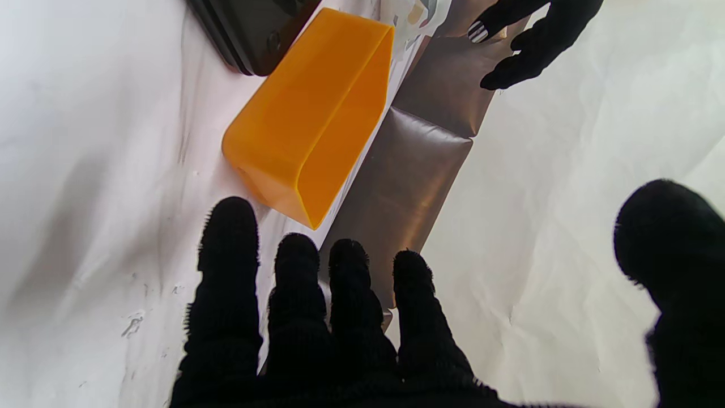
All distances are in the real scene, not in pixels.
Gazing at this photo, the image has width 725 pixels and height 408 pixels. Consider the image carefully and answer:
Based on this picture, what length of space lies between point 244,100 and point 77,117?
4.02 inches

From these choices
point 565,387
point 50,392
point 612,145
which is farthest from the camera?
point 612,145

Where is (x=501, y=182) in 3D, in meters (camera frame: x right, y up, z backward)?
(0.278, 0.046, -0.612)

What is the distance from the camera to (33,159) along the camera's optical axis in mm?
112

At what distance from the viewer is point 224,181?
0.23 m

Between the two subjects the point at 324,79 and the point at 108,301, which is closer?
the point at 108,301

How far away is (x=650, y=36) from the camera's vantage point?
66.5cm

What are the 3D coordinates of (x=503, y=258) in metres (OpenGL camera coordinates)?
(0.263, -0.098, -0.570)

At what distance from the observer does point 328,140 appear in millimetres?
326

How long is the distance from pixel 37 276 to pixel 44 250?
1.3 centimetres

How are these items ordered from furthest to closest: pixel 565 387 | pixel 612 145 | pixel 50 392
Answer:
pixel 612 145 > pixel 565 387 > pixel 50 392

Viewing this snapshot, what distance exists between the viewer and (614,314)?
1.723ft

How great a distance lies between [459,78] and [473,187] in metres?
0.26

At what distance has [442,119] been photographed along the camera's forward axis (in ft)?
2.17

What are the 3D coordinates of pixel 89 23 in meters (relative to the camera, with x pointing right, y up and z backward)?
(-0.099, 0.066, -0.111)

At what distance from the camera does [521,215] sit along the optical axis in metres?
0.59

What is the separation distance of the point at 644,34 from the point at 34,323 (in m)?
1.03

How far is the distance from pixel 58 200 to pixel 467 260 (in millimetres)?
564

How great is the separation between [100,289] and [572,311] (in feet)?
2.10

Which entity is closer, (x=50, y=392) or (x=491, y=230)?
(x=50, y=392)

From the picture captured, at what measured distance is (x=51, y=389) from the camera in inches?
6.26

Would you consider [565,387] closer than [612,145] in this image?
Yes

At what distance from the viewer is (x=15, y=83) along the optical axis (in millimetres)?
99
